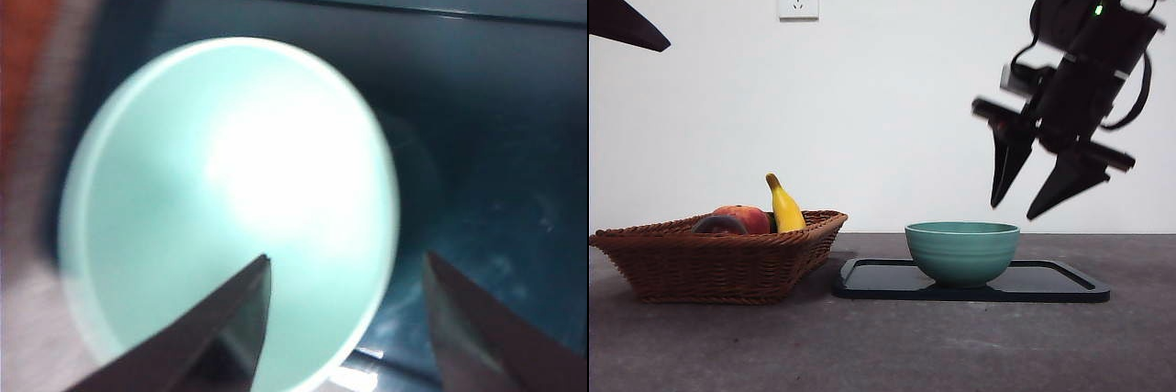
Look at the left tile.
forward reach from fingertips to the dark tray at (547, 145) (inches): 2.5
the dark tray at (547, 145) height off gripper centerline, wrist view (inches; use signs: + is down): -0.4
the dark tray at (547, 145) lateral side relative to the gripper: right
